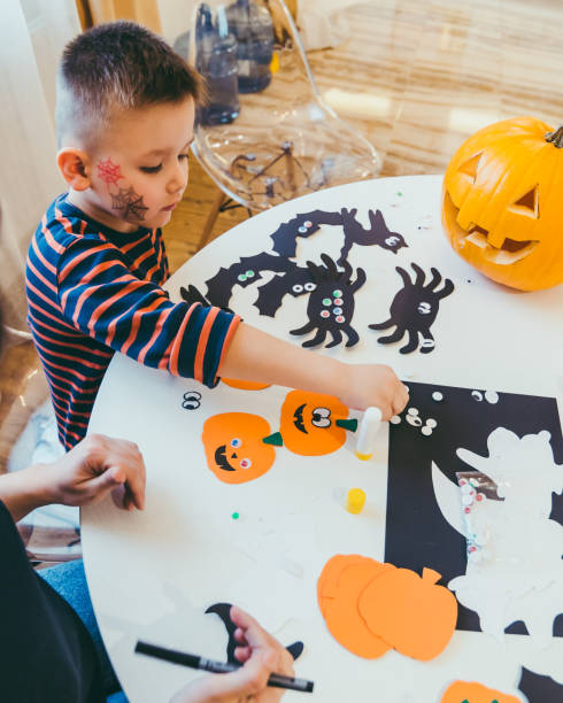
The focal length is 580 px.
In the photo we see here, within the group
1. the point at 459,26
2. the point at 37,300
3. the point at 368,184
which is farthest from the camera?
the point at 459,26

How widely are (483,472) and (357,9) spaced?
10.8 feet

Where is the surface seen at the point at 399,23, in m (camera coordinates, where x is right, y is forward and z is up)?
(0.64, 3.20, 1.79)

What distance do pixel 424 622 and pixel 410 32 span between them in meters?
3.28

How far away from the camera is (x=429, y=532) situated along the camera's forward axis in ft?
2.12

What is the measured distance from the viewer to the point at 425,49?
119 inches

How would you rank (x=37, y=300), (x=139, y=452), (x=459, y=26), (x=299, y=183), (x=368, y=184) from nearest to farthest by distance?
(x=139, y=452), (x=37, y=300), (x=368, y=184), (x=299, y=183), (x=459, y=26)

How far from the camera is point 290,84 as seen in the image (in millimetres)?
1659

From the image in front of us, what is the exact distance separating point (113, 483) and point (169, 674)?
0.19m

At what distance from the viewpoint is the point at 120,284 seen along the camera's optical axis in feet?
2.41

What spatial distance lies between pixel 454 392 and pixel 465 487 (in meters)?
0.15

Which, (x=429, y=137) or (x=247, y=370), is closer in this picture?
(x=247, y=370)

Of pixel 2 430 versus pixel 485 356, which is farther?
pixel 2 430

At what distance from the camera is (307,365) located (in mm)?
750

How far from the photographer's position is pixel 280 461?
0.69 m

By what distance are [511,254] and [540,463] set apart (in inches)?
13.3

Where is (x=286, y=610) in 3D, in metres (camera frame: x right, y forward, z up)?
(0.01, 0.58, -0.26)

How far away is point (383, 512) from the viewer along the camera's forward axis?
656 mm

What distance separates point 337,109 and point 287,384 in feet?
7.08

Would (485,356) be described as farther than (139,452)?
Yes

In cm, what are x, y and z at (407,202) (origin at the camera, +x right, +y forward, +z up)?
(23, 107, 27)

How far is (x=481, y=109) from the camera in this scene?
2.64 m

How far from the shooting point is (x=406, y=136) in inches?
98.0
